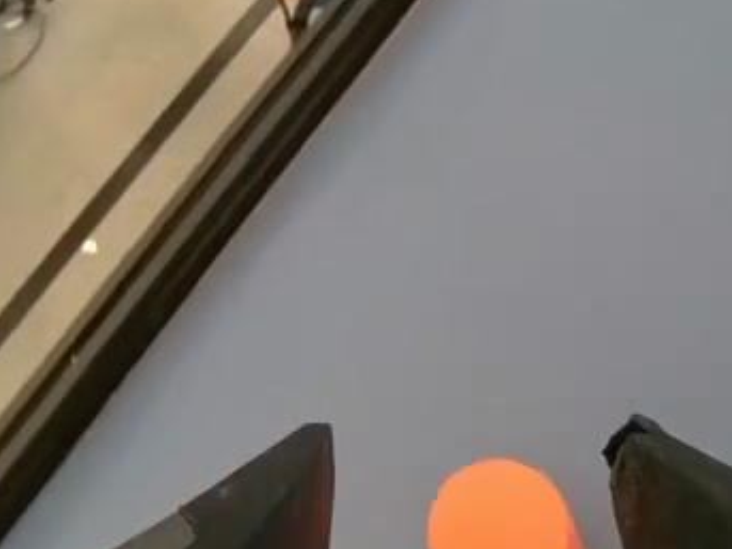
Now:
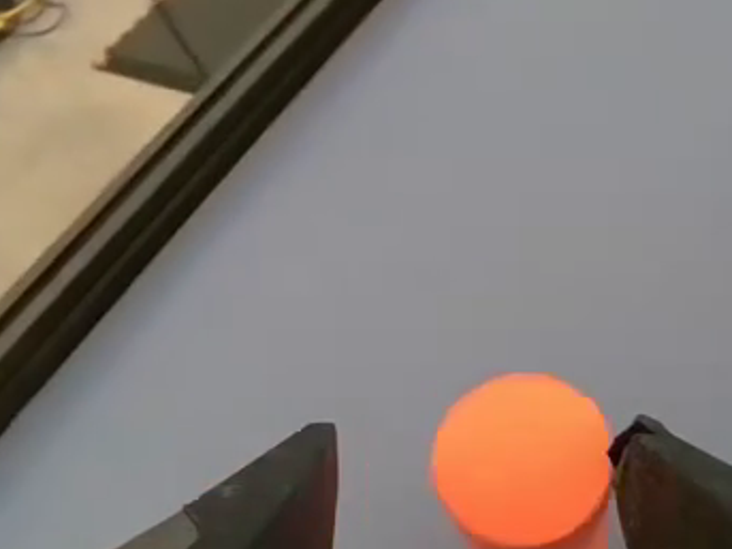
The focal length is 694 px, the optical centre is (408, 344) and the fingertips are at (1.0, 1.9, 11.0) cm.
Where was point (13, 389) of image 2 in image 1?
[101, 387]
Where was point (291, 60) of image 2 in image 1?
[358, 35]
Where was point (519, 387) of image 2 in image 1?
[497, 474]
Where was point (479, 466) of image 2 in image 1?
[463, 535]
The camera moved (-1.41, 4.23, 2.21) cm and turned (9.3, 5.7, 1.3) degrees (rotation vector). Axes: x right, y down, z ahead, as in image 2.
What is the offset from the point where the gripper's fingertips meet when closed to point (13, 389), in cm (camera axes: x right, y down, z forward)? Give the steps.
Same point in image 1: (101, 387)
Lens distortion: small
With the camera's turn undone = (101, 387) rotated by (-9.3, -5.7, -1.3) degrees = (8, 516)
Parallax in y = 516 − 389 = 127 px
Pixels from centre = 516 − 344 = 172 px
Depth = (focal length × move down − pixels from centre × move ahead) ÷ parallax = (694 × 4.23 − 172 × 2.21) ÷ 127 = (2935.62 − 380.12) ÷ 127 = 2555.5 ÷ 127 = 20.1 cm
Right of the camera = (x − centre x) × depth ÷ focal length = (13 − 408) × 20.1 ÷ 694 = -11.4 cm
Down from the camera = (y − centre y) × depth ÷ focal length = (389 − 344) × 20.1 ÷ 694 = 1.3 cm
Offset = (right, down, depth) − fingertips = (-11.4, 1.3, 20.1) − (1.0, 1.9, 11.0) = (-12.4, -0.6, 9.1) cm
Would closing now pinch that exact spot? no
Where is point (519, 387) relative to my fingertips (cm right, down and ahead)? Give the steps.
Same point in image 1: (497, 474)
Lens distortion: small
With the camera's turn undone = (497, 474) rotated by (-9.3, -5.7, -1.3) degrees = (434, 592)
Parallax in y = 592 − 387 = 205 px
Pixels from centre = 592 − 344 = 248 px
Depth = (focal length × move down − pixels from centre × move ahead) ÷ parallax = (694 × 4.23 − 248 × 2.21) ÷ 205 = (2935.62 − 548.08) ÷ 205 = 2387.54 ÷ 205 = 11.6 cm
Right of the camera = (x − centre x) × depth ÷ focal length = (519 − 408) × 11.6 ÷ 694 = 1.9 cm
Down from the camera = (y − centre y) × depth ÷ focal length = (387 − 344) × 11.6 ÷ 694 = 0.7 cm
Offset = (right, down, depth) − fingertips = (1.9, 0.7, 11.6) − (1.0, 1.9, 11.0) = (0.9, -1.2, 0.6) cm
Would closing now pinch that exact spot? maybe
